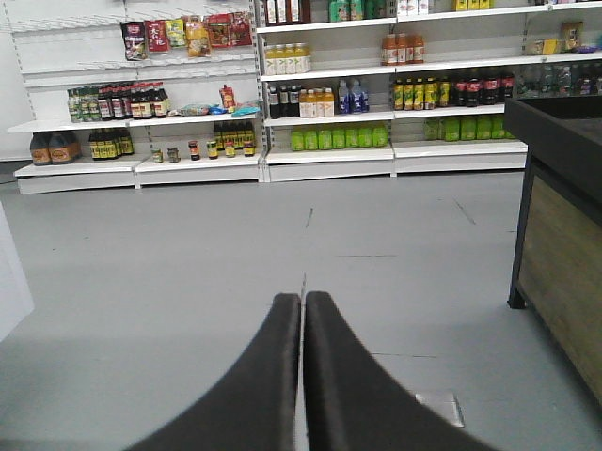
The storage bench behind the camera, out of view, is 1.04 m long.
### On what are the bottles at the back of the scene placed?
On white shelves

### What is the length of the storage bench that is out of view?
The storage bench is 1.04 m long.

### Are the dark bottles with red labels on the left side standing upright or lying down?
The dark bottles are standing upright.

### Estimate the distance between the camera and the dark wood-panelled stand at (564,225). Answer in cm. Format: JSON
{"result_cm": 129}

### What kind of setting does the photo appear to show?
A shop or grocery store

